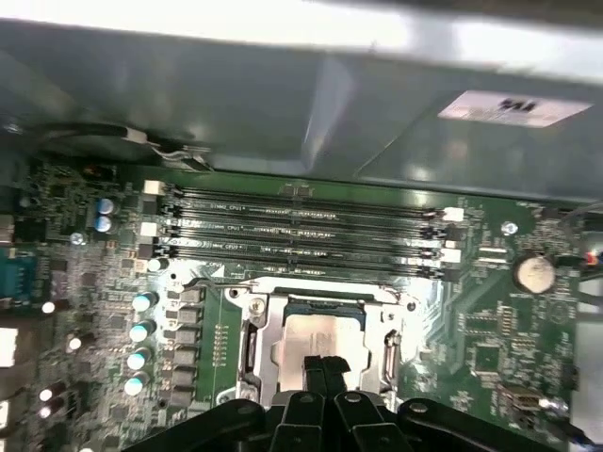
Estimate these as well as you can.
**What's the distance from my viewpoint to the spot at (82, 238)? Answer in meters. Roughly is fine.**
Depth: 0.19 m.

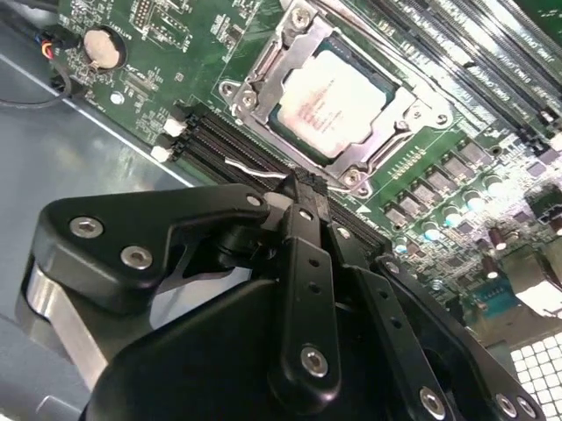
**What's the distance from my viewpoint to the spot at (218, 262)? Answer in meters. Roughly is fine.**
Depth: 0.11 m.

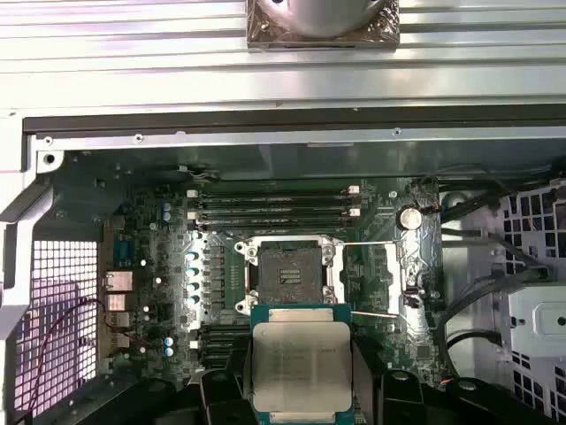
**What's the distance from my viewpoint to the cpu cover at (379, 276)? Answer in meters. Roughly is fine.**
Depth: 0.33 m.

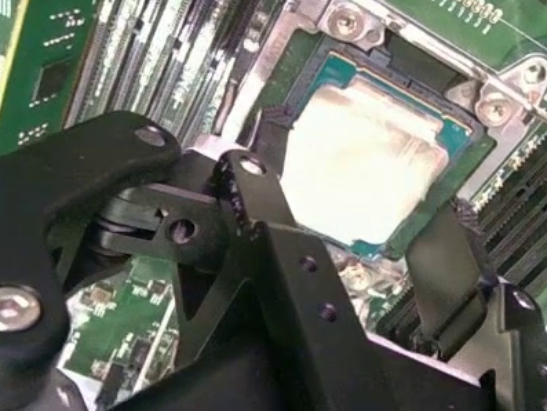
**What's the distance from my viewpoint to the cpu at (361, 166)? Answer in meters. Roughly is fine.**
Depth: 0.15 m.

